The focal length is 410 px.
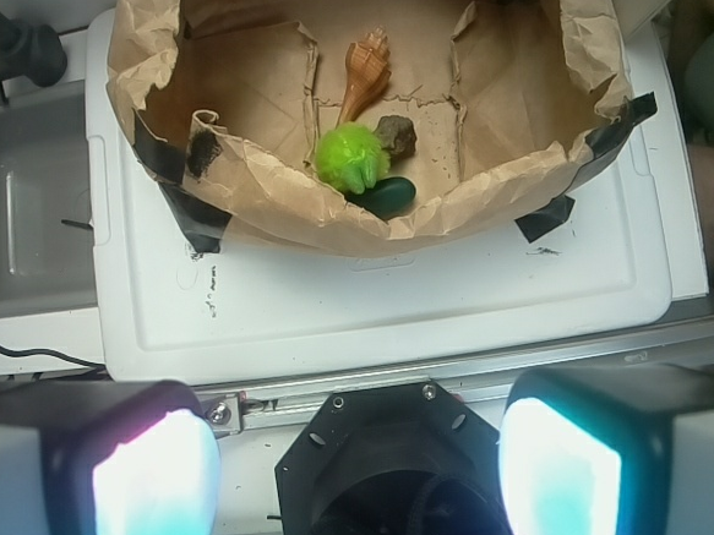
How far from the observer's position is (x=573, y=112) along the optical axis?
22.3 centimetres

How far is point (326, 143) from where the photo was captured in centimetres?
24.3

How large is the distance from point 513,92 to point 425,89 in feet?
0.215

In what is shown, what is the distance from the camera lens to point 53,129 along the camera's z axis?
1.013ft

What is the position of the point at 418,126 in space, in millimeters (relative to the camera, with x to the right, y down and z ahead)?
(45, -104, 297)

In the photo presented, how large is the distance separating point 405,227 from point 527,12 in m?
0.236

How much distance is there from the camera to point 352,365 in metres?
0.286

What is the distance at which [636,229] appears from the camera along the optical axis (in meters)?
0.297

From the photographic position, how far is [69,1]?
285 millimetres

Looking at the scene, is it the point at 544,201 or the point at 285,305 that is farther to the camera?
the point at 285,305

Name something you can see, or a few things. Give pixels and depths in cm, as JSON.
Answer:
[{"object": "plush toy", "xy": [352, 156], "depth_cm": 23.3}, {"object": "rock", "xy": [397, 135], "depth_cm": 27.0}, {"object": "shell", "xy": [366, 70], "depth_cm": 27.3}, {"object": "bag", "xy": [263, 197], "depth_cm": 16.0}]

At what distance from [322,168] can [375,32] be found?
0.115m

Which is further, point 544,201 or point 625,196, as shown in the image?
point 625,196

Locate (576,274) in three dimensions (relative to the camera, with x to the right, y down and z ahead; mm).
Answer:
(160, 5, 294)

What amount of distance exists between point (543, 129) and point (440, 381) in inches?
7.67

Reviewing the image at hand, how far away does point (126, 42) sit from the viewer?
0.180 metres

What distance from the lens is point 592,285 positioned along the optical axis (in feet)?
0.963
